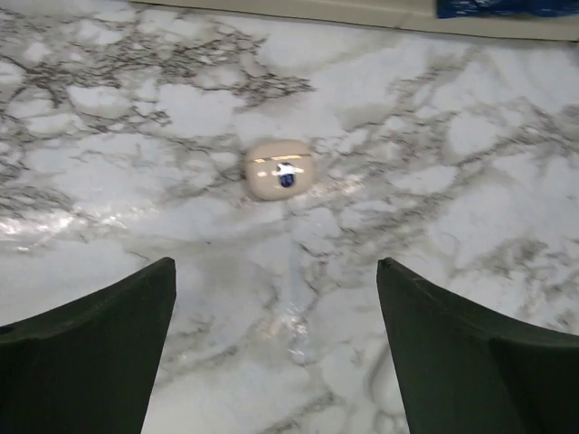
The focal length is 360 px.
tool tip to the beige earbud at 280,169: 128 mm
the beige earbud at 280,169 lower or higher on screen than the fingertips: higher
